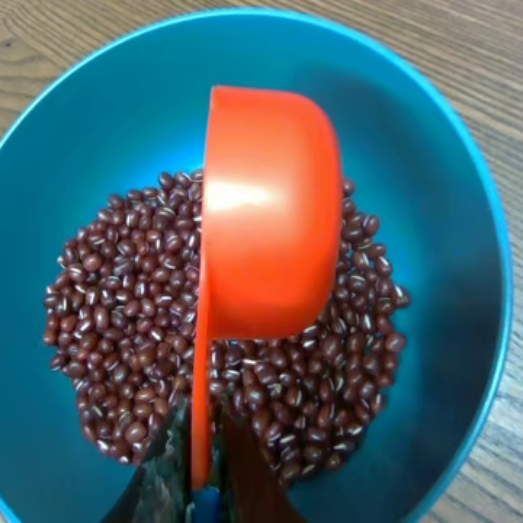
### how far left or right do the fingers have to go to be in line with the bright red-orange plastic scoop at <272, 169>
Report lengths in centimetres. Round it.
About 1 centimetre right, I think.

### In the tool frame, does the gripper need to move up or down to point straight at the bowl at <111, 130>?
It's up in the gripper's frame.

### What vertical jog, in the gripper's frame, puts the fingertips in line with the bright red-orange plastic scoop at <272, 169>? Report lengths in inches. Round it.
Move 2 inches up.

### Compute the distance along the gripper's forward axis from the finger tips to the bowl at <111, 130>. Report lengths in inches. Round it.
5 inches ahead.

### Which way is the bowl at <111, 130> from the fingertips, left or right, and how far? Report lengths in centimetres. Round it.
Close to 4 centimetres left.

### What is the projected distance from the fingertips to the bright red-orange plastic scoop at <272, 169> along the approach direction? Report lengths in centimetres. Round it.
I'd say 2 centimetres.

